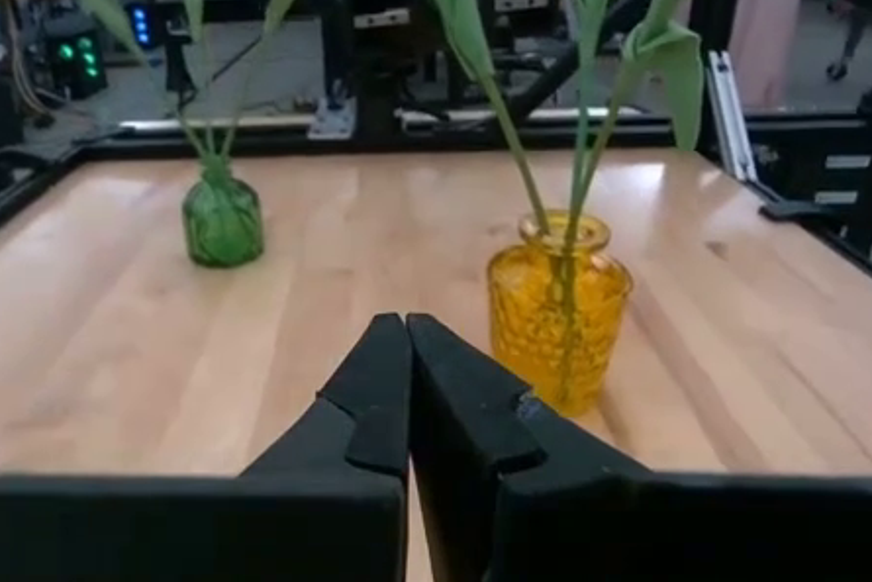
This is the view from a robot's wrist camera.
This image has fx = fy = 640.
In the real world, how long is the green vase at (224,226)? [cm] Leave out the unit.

8.8

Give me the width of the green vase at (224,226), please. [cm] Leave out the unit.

6.2

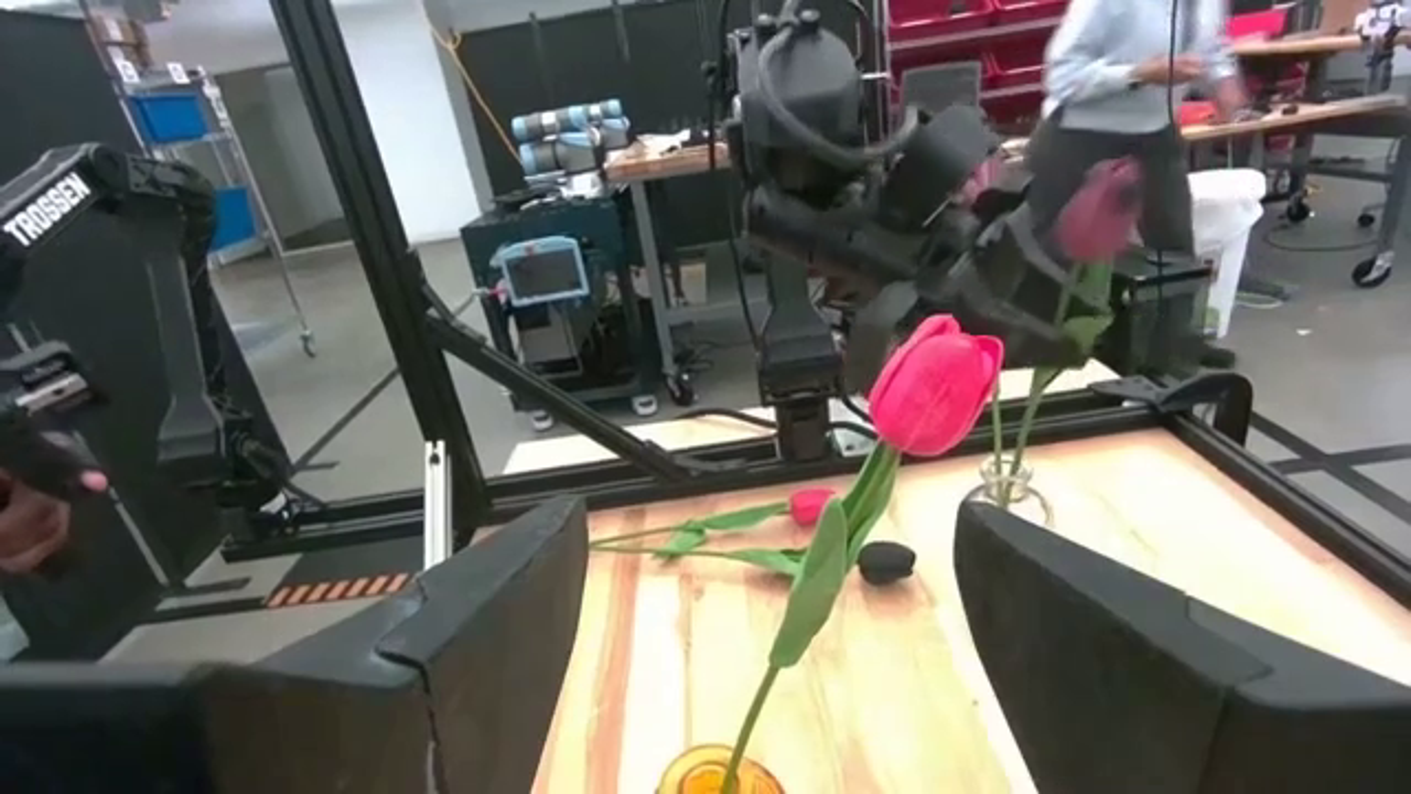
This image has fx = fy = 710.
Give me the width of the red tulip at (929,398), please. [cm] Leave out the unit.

3.3

